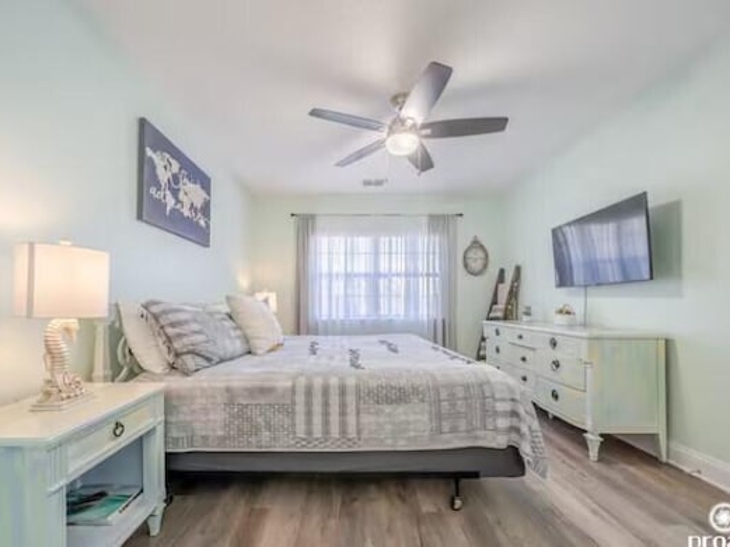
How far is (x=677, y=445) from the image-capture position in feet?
8.11

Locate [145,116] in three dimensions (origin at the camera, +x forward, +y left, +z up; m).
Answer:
(2.40, 1.35, 0.96)

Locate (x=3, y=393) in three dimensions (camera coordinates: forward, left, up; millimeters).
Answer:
(1397, 1303, -434)

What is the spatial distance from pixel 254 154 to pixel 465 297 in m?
3.16

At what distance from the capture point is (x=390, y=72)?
2350 mm

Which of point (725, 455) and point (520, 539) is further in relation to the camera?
point (725, 455)

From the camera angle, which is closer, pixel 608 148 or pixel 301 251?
pixel 608 148

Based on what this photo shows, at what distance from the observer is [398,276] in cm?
515

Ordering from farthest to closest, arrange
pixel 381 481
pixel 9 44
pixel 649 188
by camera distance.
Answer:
pixel 649 188 > pixel 381 481 > pixel 9 44

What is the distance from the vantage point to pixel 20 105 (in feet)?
4.88

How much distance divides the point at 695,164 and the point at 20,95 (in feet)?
11.0

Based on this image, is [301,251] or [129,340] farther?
[301,251]

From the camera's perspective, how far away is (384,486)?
2.10 meters

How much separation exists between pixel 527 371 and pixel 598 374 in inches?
34.1

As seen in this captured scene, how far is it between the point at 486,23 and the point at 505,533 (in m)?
2.33

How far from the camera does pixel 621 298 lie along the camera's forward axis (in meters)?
3.03

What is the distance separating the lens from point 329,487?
6.82ft

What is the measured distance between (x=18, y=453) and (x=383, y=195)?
456cm

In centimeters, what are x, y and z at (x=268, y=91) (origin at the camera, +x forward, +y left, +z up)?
(256, 63, 117)

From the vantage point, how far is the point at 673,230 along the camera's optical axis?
256 cm

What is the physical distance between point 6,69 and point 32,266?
824mm

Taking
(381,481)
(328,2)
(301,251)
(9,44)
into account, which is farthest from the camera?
(301,251)

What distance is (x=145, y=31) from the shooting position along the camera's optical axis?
197 cm
